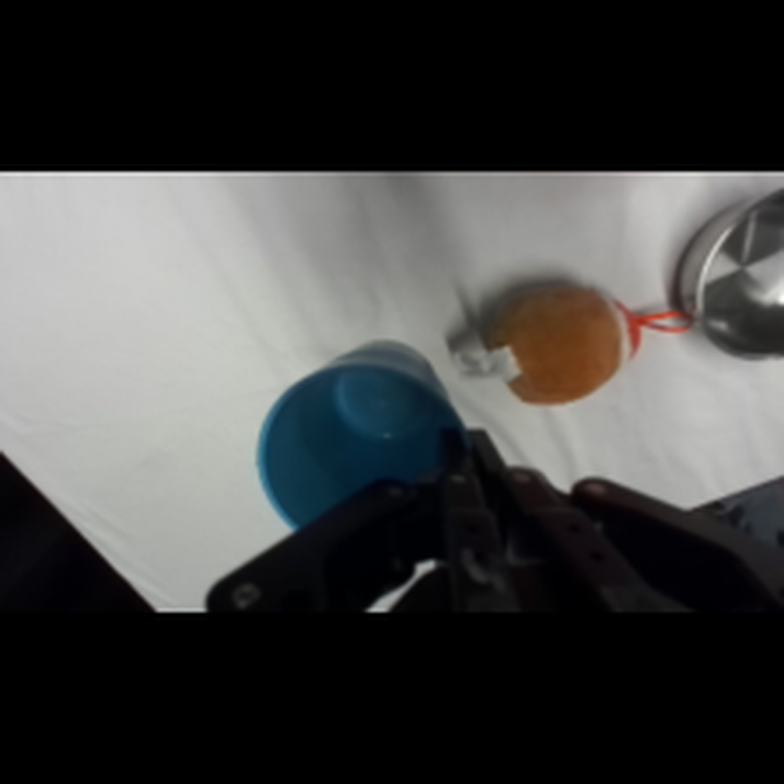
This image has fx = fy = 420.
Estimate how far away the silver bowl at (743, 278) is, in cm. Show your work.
Real size ~ 11.3 cm
Edge pixels: (726, 208), (726, 348)
Size in the image = 348 - 208 = 140 px
Distance from the camera = focal length * real size / size in the image = 420 * 11.3 / 140 = 33.9 cm
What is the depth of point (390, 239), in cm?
36.7
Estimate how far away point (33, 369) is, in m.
0.42
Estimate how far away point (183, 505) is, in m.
0.49
